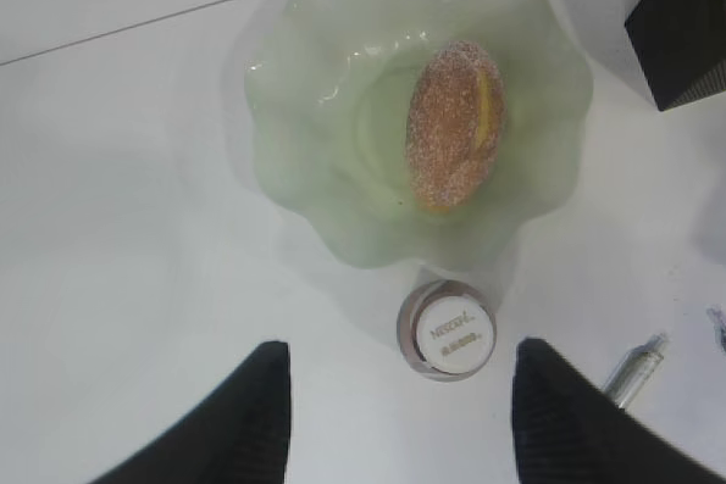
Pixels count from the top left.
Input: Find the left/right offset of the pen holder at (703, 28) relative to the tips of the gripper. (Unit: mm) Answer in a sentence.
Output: Compared with the fingertips, the pen holder sits off to the side by 174mm right.
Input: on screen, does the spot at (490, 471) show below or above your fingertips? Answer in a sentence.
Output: In the picture, the spot at (490, 471) is below the fingertips.
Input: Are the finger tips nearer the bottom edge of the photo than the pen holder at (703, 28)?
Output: Yes.
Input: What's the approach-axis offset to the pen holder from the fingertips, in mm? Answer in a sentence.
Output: The forward distance from the fingertips along the tool axis to the pen holder is 263mm.
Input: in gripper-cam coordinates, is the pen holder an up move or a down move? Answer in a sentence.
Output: Judging by the wrist camera, the tool tip reaches alignment with the pen holder by moving up.
